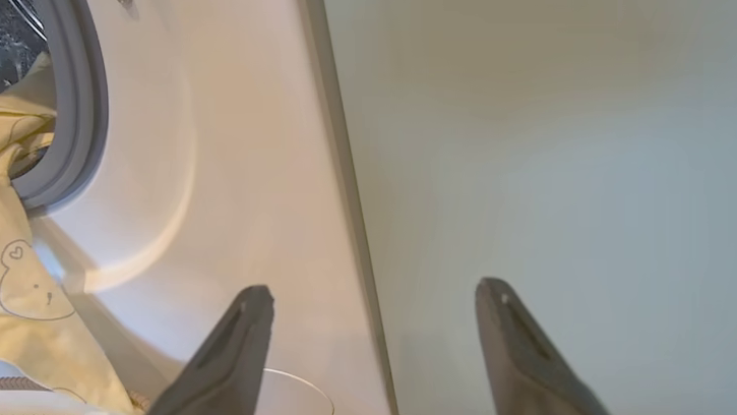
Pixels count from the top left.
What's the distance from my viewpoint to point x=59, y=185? Approximately 0.372m
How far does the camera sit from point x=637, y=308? Approximately 0.314m
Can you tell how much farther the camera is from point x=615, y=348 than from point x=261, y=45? Approximately 0.092m
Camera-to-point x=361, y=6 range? Approximately 0.230m
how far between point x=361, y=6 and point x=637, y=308 Approximately 0.251m
